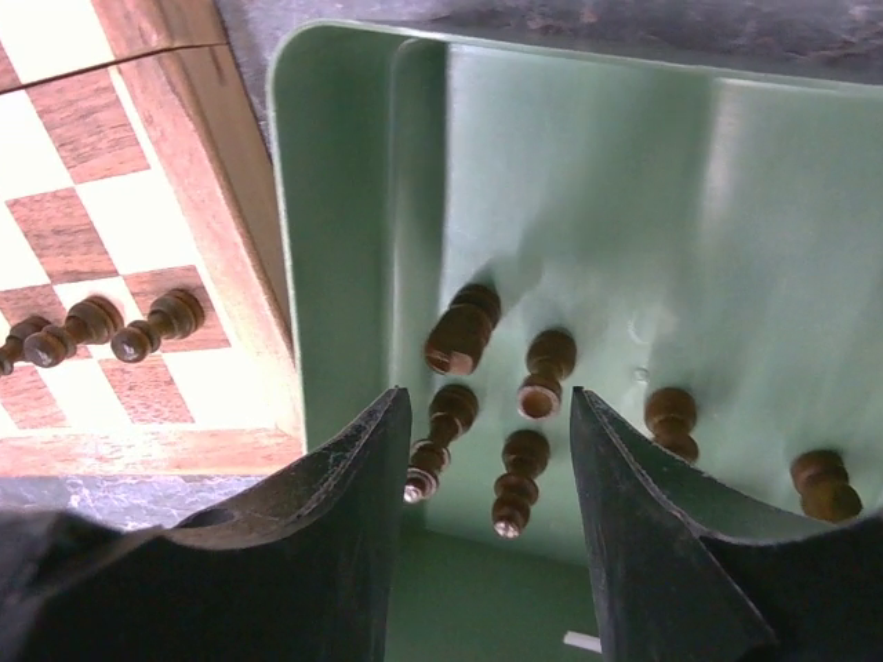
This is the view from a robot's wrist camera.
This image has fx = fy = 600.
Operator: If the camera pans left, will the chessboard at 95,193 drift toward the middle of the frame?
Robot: yes
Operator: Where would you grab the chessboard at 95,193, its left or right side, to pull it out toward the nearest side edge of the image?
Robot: left
